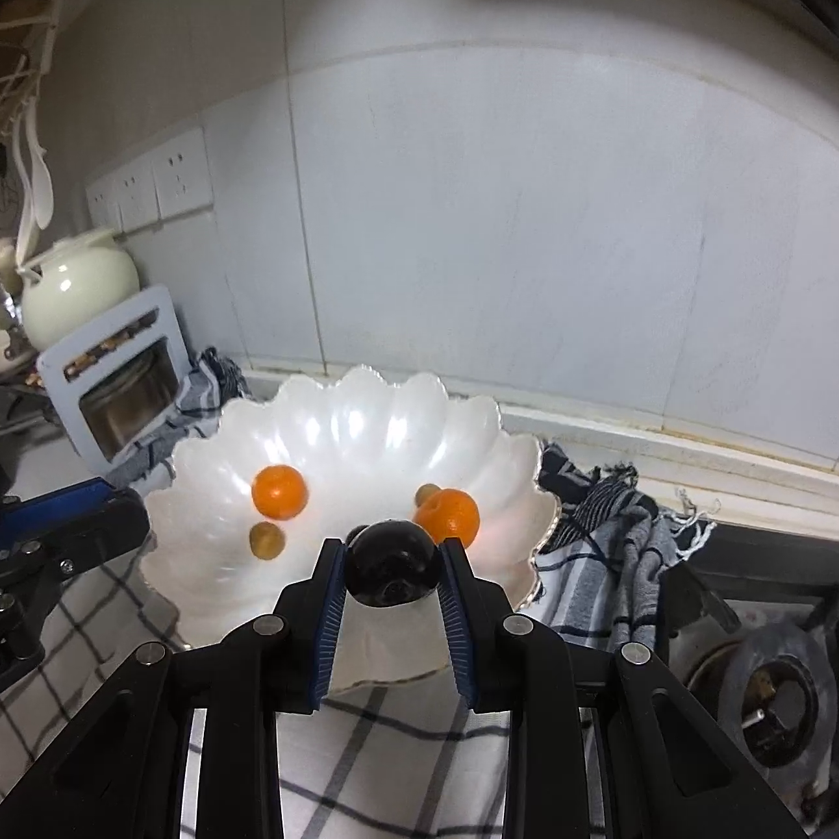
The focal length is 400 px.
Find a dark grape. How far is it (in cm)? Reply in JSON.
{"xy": [394, 562], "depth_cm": 10.8}
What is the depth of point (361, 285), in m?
0.341
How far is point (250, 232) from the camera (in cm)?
34.0
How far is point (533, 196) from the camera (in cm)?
24.1
